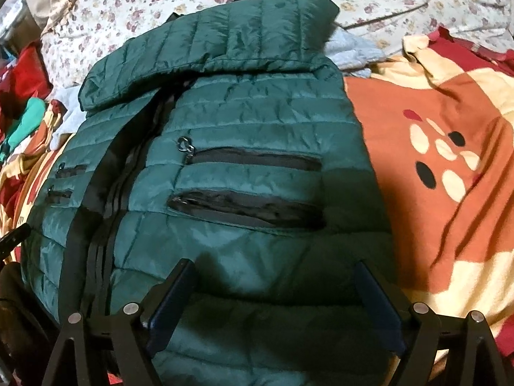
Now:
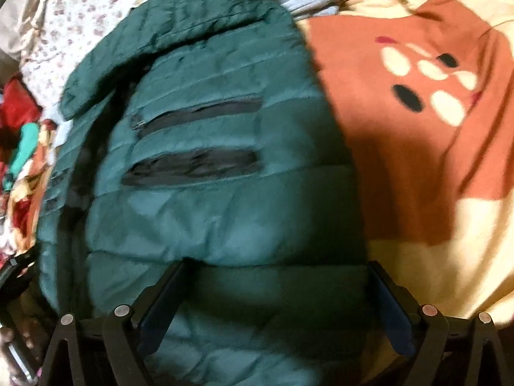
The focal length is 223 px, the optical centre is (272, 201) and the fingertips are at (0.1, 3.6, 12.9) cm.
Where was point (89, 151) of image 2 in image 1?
[116, 155]
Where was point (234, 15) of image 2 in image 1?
[290, 61]
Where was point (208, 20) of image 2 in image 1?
[265, 58]
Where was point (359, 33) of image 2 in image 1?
[389, 103]
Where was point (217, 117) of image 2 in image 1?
[283, 168]
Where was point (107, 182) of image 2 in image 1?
[148, 199]
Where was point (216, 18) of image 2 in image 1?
[273, 59]
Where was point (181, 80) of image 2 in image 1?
[239, 116]
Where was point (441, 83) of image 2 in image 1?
[451, 163]
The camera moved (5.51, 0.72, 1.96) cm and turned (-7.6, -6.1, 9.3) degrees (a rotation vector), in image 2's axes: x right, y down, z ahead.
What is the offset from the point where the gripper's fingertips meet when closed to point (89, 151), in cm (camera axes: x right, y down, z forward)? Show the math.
Same point in image 1: (116, 155)
Lens distortion: too large to triangulate
Depth ~ 18.6 cm
Right of the camera ~ -20.8 cm
Down from the camera ~ -5.6 cm
Offset = (right, down, depth) - fingertips = (-20.8, -5.6, 18.6) - (0.1, 3.6, 12.9) = (-20.9, -9.2, 5.7) cm
Would closing now pinch that exact spot? no
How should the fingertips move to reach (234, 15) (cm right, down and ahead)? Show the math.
Same point in image 1: (290, 61)
Lens distortion: too large to triangulate
Depth ~ 17.7 cm
Right of the camera ~ -4.1 cm
Down from the camera ~ -20.1 cm
Offset = (right, down, depth) - fingertips = (-4.1, -20.1, 17.7) - (0.1, 3.6, 12.9) = (-4.2, -23.7, 4.8) cm
Would closing now pinch that exact spot? no
